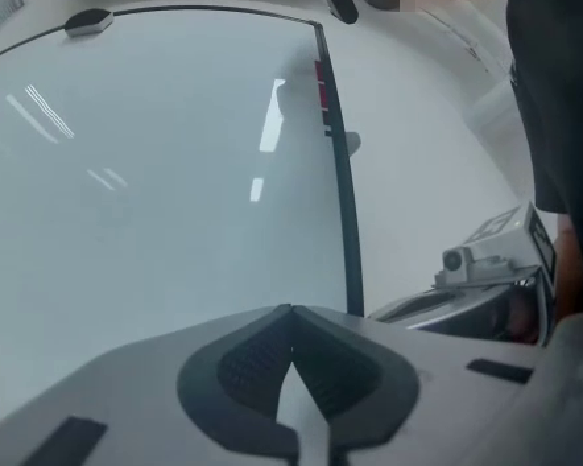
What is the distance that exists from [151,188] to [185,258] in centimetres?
8.2

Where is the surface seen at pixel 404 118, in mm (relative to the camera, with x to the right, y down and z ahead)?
(479, -471, 684)

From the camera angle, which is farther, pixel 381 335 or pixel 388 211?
pixel 388 211

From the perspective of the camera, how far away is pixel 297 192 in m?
0.21

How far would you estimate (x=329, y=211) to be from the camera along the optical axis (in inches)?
8.66

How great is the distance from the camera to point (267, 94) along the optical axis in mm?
227

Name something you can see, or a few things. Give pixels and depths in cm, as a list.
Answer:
- whiteboard (133, 199): 17.1 cm

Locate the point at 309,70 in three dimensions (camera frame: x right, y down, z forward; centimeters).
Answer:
(2.9, -25.5, 25.3)

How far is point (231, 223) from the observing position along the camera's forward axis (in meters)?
0.19

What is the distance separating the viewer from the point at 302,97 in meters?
0.24

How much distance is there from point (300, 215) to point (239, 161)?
0.09 m

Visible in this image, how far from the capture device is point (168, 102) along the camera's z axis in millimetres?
192

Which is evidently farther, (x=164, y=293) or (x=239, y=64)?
(x=239, y=64)

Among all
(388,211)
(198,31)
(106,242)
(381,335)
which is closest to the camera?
(381,335)

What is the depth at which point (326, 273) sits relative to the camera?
0.21m

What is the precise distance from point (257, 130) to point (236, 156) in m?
0.04

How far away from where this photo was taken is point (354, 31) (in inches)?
29.67

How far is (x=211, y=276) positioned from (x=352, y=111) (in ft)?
2.29
